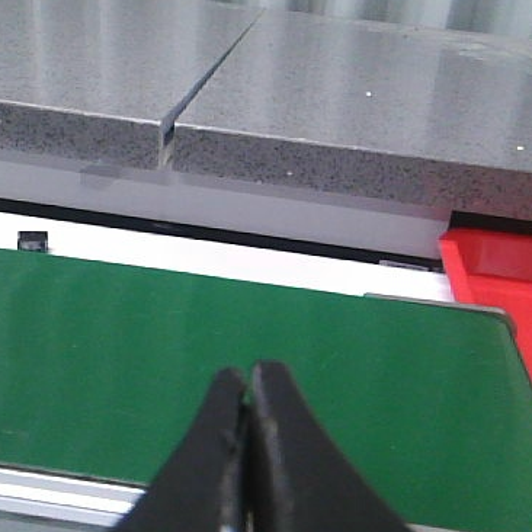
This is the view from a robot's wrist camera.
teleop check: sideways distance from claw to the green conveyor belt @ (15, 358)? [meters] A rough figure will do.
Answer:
Probably 0.10m left.
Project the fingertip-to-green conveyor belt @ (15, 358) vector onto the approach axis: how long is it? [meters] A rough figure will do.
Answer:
0.17m ahead.
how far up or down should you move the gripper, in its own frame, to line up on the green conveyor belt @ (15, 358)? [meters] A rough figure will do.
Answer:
Move 0.09m down.
